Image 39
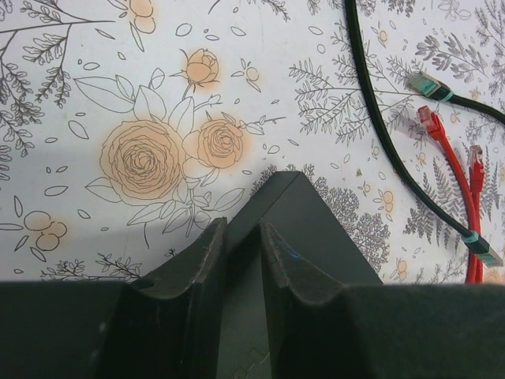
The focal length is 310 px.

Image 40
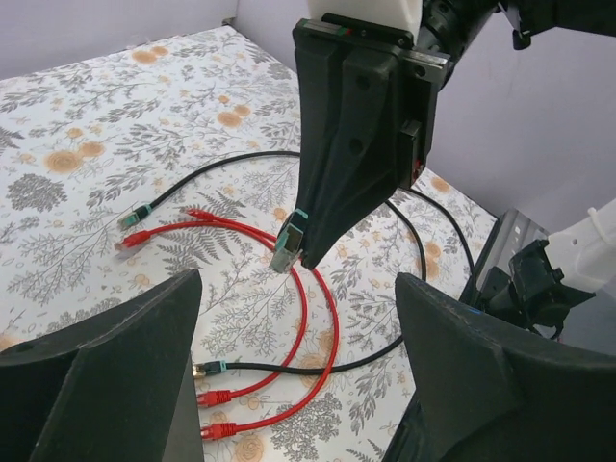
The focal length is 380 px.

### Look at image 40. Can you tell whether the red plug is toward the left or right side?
Left

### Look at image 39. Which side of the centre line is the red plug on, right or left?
Right

